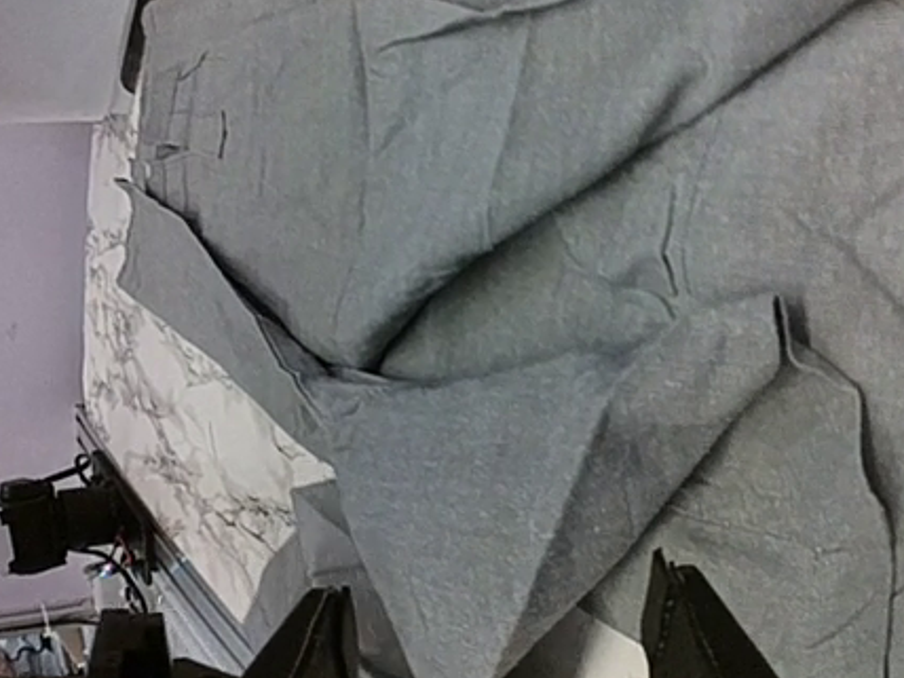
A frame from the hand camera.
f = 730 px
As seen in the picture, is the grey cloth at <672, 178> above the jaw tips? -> Yes.
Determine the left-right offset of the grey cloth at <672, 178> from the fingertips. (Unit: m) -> My estimate is 0.053 m to the right.
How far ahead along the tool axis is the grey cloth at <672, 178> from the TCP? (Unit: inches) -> Approx. 4.7 in.
